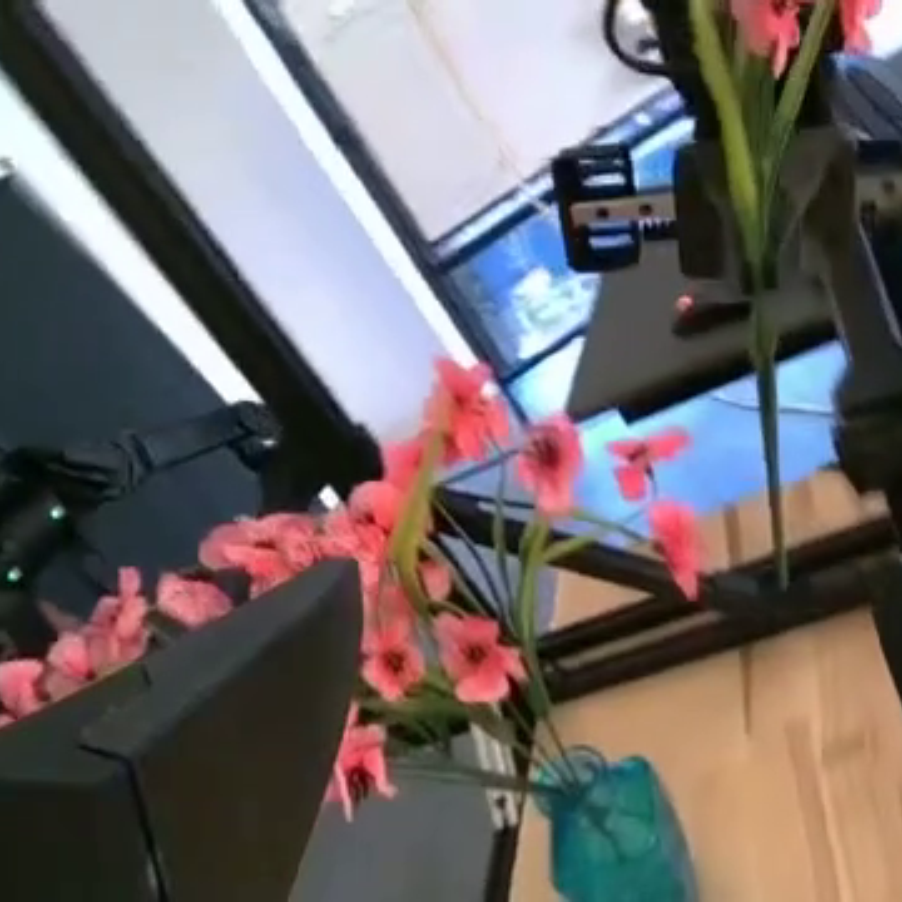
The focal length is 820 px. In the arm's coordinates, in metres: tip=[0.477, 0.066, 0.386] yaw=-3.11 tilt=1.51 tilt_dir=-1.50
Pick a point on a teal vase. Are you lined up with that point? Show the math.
Teal vase: at (602, 828)
Where the gripper would land, going straight down: below the image
Error right in the image ≈ -0.136 m
Error up in the image ≈ 0.229 m
Image right, in the arm's axes = (cos(yaw), sin(yaw)) = (cos(-3.11), sin(-3.11)) = (-1.000, -0.032)
Image up, in the arm's axes = (-sin(yaw), cos(yaw)) = (0.032, -1.000)
Move = error right × image right + error up × image up = -0.136 × (-1.000, -0.032) + 0.229 × (0.032, -1.000) = (0.143, -0.225) m
New position = tip + move = (0.477, 0.066) + (0.143, -0.225) = (0.620, -0.159) m
Length of the move = √(0.143² + (-0.225)²) = 0.267 m
Lined up (within 0.02 m)? 0.267 ≥ 0.02, so no
